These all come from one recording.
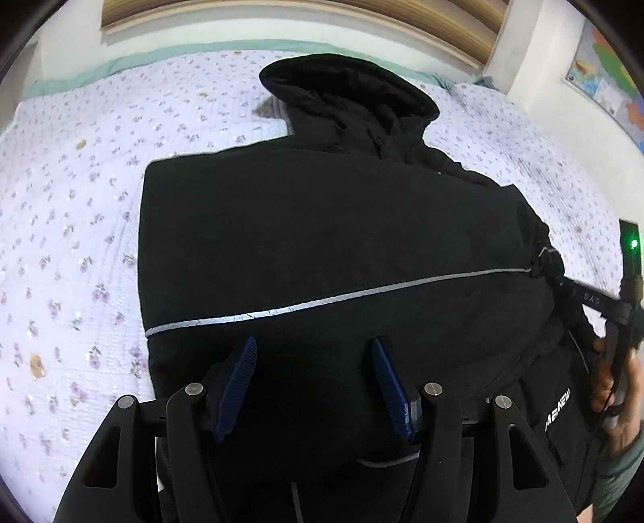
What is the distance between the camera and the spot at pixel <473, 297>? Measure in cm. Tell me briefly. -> 15.4 cm from the camera.
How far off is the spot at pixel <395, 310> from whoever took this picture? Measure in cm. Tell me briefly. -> 13.6 cm.
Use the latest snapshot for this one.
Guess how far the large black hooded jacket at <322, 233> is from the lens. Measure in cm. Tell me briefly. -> About 14.5 cm from the camera.
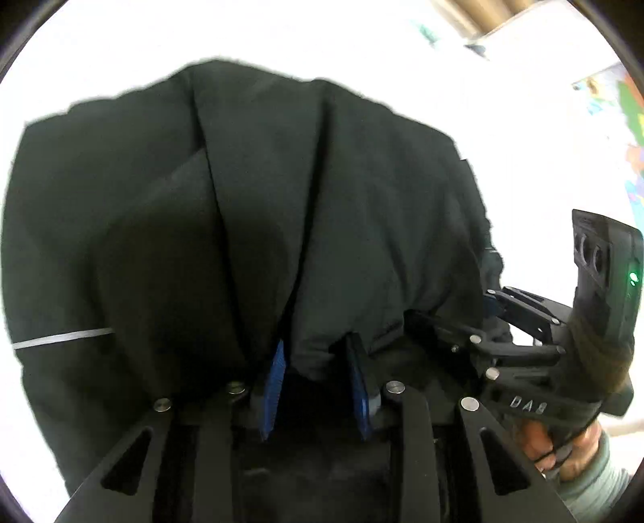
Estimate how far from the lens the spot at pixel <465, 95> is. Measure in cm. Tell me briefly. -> Maybe 49.3 cm.
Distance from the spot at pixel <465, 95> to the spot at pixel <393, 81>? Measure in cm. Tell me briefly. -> 39.0 cm or so.
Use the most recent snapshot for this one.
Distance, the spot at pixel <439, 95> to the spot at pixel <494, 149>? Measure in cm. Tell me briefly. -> Somewhere around 21.1 cm.
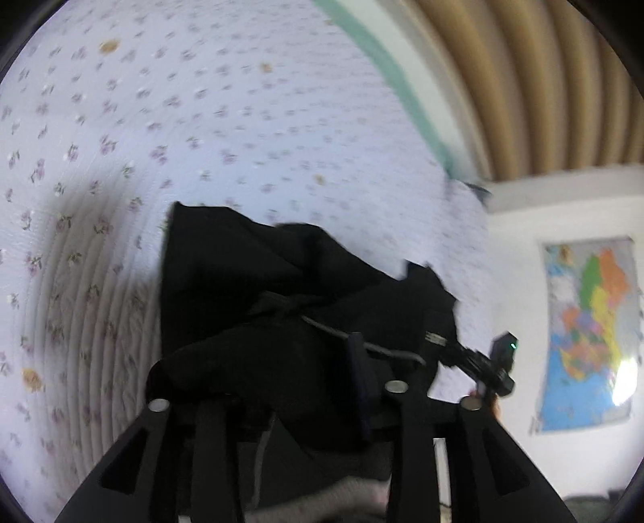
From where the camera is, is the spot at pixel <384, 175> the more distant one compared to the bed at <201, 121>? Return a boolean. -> True
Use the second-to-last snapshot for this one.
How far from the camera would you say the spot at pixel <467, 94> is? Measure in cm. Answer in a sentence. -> The camera is 49.1 cm from the spot at pixel <467, 94>.
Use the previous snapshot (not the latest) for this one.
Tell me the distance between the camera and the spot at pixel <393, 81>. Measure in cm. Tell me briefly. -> Depth: 33.1 cm.
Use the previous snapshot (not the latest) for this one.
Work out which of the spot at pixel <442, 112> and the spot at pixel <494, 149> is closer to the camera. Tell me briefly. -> Should be the spot at pixel <442, 112>.
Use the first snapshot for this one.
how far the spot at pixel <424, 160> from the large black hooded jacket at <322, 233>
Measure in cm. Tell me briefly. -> Roughly 23.1 cm in a straight line.
